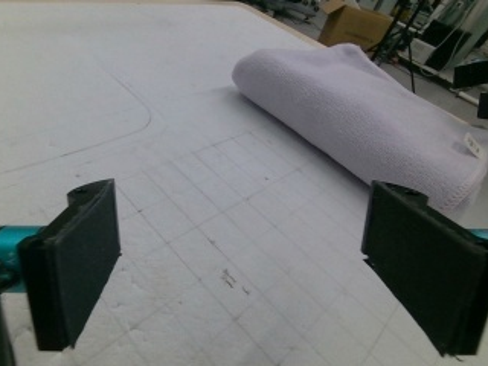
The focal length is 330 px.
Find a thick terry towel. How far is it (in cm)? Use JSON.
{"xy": [383, 131], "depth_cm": 22.3}
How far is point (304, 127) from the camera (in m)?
0.254
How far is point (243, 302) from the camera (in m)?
0.148
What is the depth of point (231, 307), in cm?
14.5
